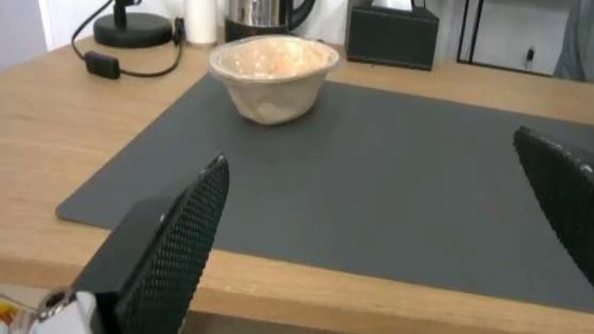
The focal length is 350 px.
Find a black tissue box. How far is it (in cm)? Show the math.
Pixel: (382, 35)
Opposite edges: (346, 28), (436, 39)
Size in the image = sqrt((436 - 346)^2 + (39 - 28)^2) = 91 px
Real size: about 20.4 cm
Depth = focal length * real size / size in the image = 350 * 20.4 / 91 = 78.5 cm
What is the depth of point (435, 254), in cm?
32.4
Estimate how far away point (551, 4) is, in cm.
272.9
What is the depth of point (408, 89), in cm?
68.2
